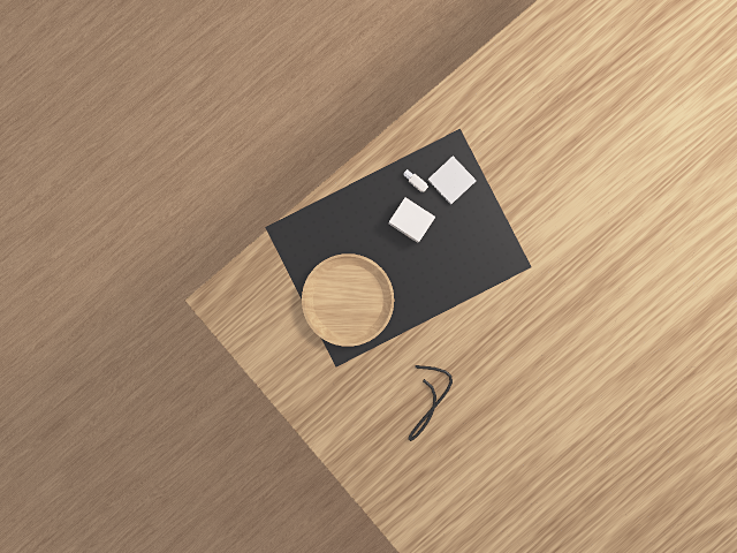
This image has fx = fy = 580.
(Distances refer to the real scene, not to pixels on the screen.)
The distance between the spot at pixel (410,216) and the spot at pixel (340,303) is 20.8 centimetres.
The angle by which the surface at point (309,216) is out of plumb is 90 degrees.
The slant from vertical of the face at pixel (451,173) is 90 degrees.
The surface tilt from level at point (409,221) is 0 degrees.
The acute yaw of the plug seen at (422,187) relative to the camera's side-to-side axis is 40 degrees.
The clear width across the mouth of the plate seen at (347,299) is 16.0 centimetres.
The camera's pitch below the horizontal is 89 degrees.
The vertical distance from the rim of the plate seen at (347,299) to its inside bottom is 1.5 centimetres.
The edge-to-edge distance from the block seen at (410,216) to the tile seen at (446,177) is 4.2 centimetres.
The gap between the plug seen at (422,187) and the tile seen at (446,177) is 0.8 centimetres.
